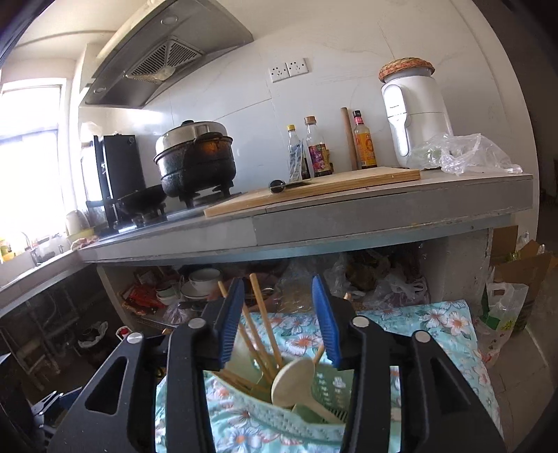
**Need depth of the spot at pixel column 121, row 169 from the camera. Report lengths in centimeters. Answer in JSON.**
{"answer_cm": 102.6}

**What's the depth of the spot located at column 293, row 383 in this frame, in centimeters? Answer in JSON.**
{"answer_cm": 16.0}

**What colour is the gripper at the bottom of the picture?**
The gripper is black.

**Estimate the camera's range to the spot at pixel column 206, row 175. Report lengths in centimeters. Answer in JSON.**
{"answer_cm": 60.9}

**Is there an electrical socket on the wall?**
Yes, there is an electrical socket on the wall.

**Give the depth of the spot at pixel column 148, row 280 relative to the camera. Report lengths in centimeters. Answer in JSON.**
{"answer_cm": 103.9}

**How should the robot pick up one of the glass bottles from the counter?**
Grip it gently and keep it upright.

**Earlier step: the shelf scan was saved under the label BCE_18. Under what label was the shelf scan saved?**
The shelf scan was saved under the label BCE_18.

